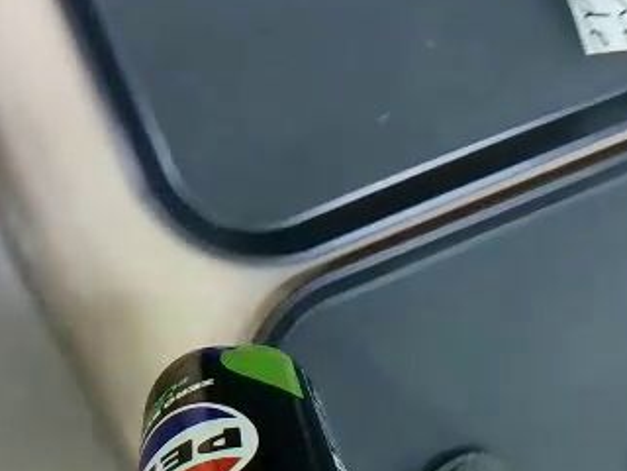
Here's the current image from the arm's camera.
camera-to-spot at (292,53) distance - 29.6 cm.
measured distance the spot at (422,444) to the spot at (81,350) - 17.0 cm.
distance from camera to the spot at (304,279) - 31.5 cm.
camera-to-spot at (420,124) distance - 30.9 cm.
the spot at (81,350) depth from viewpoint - 30.2 cm.
